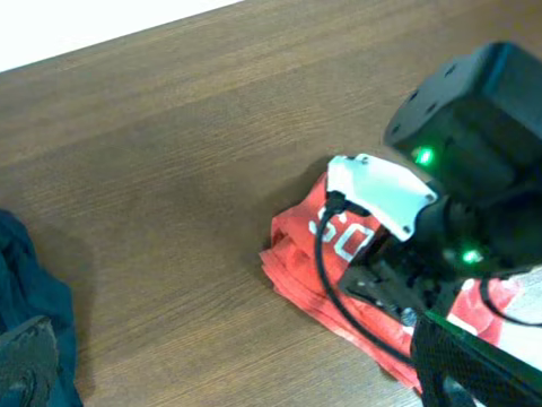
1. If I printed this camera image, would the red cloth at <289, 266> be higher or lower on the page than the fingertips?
higher
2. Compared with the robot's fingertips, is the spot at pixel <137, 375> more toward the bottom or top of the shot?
bottom
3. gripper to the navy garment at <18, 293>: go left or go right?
left
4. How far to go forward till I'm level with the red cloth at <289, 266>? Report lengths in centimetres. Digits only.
27.3
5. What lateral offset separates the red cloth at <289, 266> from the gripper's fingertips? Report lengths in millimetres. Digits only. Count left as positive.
-59
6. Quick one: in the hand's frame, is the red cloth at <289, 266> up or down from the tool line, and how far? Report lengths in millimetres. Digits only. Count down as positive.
174
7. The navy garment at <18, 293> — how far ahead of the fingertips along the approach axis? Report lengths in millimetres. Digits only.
230
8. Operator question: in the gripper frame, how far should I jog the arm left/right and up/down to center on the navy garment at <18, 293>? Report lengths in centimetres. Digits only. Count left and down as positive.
22.9, 18.0
